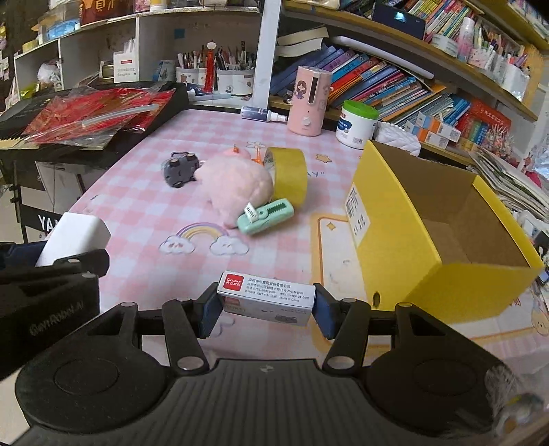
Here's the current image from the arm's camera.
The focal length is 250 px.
<question>Which one is deeper in the image, the point at x=471, y=189 or the point at x=455, y=300?</question>
<answer>the point at x=471, y=189</answer>
<question>camera to the point at x=225, y=84 distance pls
Answer in cm.</question>
<answer>74.2 centimeters</answer>
<question>Identify the one closer to the camera: the point at x=296, y=232 or the point at x=231, y=104.</question>
<answer>the point at x=296, y=232</answer>
